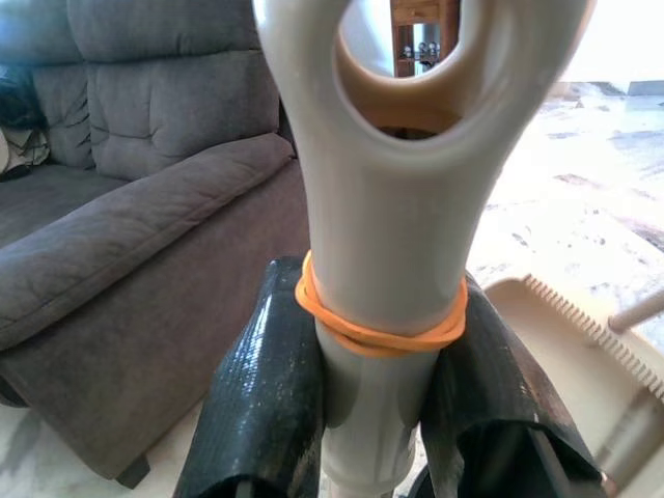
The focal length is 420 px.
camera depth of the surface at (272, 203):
90.7 centimetres
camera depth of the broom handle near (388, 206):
6.6 centimetres
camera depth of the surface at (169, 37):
88.1 centimetres
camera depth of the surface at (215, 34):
83.5 centimetres
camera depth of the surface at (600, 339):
38.3 centimetres
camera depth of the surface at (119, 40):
97.2 centimetres
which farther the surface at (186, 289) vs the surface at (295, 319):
The surface at (186, 289)
